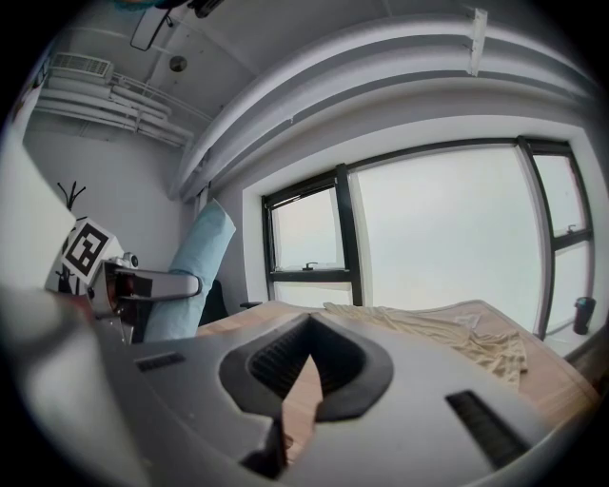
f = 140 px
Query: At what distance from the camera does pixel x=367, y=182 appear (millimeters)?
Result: 1073 millimeters
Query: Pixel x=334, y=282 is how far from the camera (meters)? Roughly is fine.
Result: 1.16 meters
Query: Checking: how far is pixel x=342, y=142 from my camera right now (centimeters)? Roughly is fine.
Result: 82 centimeters
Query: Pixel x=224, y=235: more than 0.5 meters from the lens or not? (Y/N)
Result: N
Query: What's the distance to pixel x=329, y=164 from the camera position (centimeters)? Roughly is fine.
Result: 108 centimeters
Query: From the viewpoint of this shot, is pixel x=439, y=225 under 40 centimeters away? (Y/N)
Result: N
